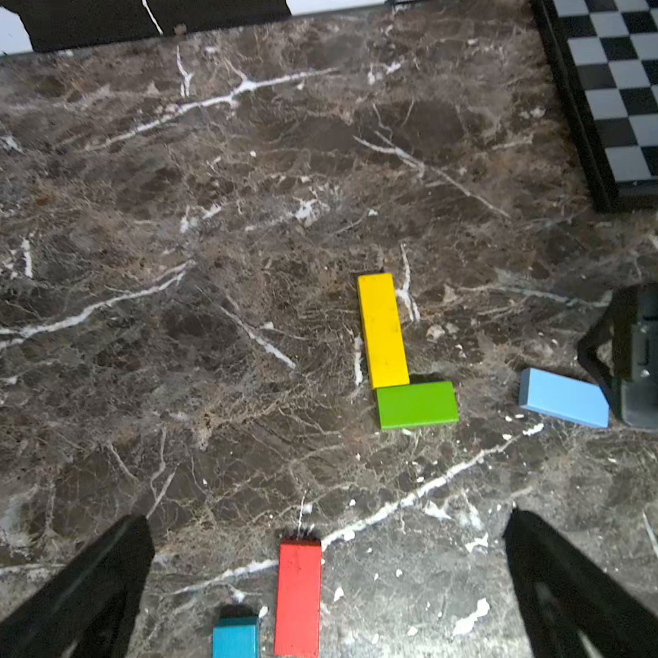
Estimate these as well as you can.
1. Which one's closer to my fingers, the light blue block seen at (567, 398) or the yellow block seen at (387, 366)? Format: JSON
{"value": "yellow block"}
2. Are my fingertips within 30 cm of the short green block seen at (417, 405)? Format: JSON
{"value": true}
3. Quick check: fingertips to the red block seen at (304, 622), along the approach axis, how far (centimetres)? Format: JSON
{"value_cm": 7.2}
